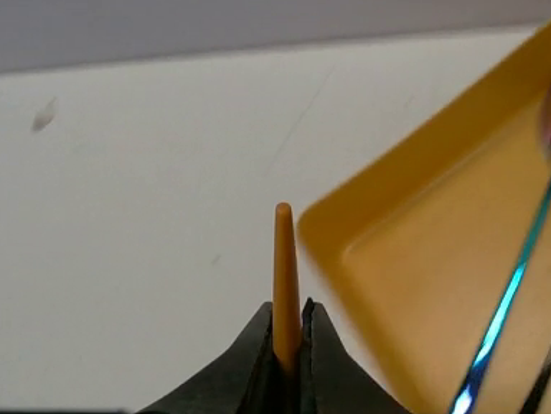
Q1. I want to know how far the spot at (x=148, y=344) is from the camera. Tell me briefly.
A1. 40.8 centimeters.

Q2. I want to know how far the spot at (x=9, y=233) is from the camera. Tell me briefly.
A2. 52.8 centimeters.

Q3. I want to know how far the spot at (x=68, y=327) is from the camera. Tell me briefly.
A3. 45.3 centimeters.

Q4. I want to know how far the spot at (x=42, y=233) is from the camera. Tell me briefly.
A4. 50.5 centimeters.

Q5. I want to know how far the spot at (x=211, y=292) is from the camera. Tell me briefly.
A5. 39.6 centimeters.

Q6. I want to know how far the spot at (x=236, y=279) is from the camera. Tell me briefly.
A6. 39.0 centimeters.

